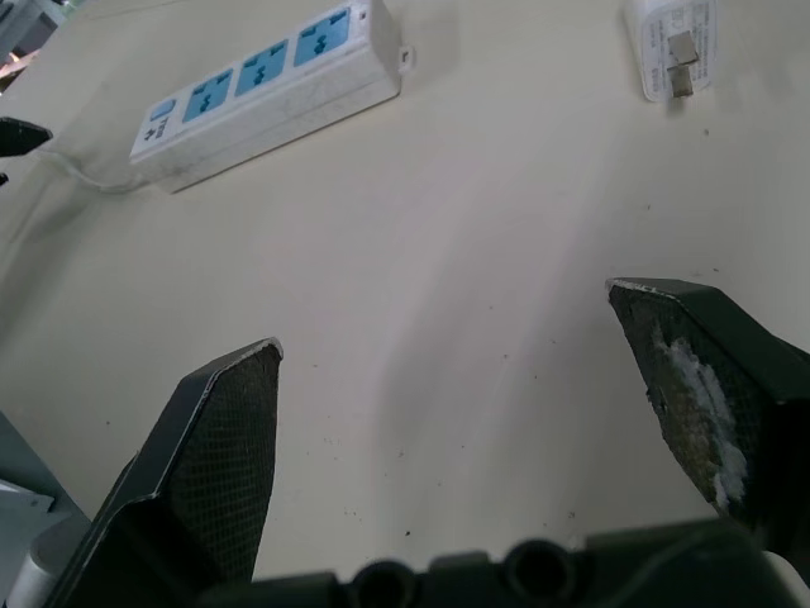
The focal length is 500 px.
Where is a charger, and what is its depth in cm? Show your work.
Pixel: (673, 32)
Edge pixels: (634, 51), (716, 51)
Size in the image = 716 - 634 = 82 px
Actual size ≈ 2.5 cm
Depth = focal length × actual size / size in the image = 500 × 2.5 / 82 = 15.2 cm
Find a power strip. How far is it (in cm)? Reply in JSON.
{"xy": [336, 66], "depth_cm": 23.4}
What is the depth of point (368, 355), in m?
0.18
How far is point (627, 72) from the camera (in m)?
0.18
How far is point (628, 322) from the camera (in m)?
0.10
